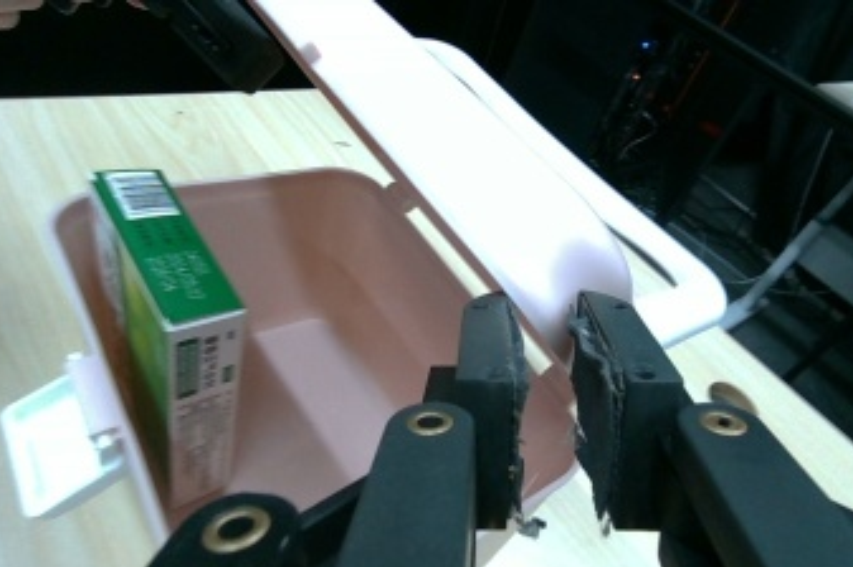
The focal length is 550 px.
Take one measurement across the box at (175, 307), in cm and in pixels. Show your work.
Physical span: about 16.2 cm
Edges: (143, 169), (217, 487)
Span in pixels = sqrt((217 - 143)^2 + (487 - 169)^2) = 326 px
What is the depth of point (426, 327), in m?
0.335
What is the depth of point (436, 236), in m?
0.518
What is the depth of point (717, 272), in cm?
189.1
